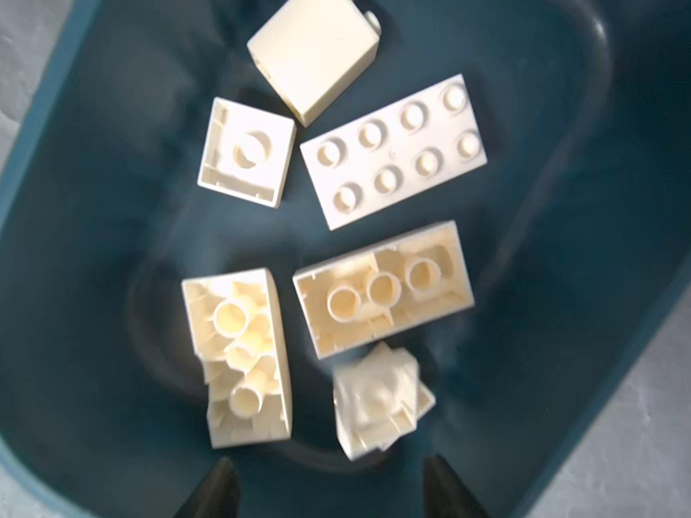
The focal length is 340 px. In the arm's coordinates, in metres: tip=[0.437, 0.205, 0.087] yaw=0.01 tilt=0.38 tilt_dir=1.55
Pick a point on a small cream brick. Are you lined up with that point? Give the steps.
Small cream brick: at (382, 404)
Spot straight below the gripper: (318, 384)
Offset right in the image ≈ 0.025 m
Offset up in the image ≈ 0.002 m
Image right, in the arm's axes = (cos(yaw), sin(yaw)) = (cos(0.01), sin(0.01)) = (1.000, 0.010)
Image up, in the arm's axes = (-sin(yaw), cos(yaw)) = (-0.010, 1.000)
Move = offset right × image right + offset up × image up = 0.025 × (1.000, 0.010) + 0.002 × (-0.010, 1.000) = (0.025, 0.002) m
Goal = tip + move = (0.437, 0.205) + (0.025, 0.002) = (0.462, 0.207) m
Distance to move = √(0.025² + 0.002²) = 0.025 m
Lined up (within 0.02 m)? 0.025 ≥ 0.02, so no
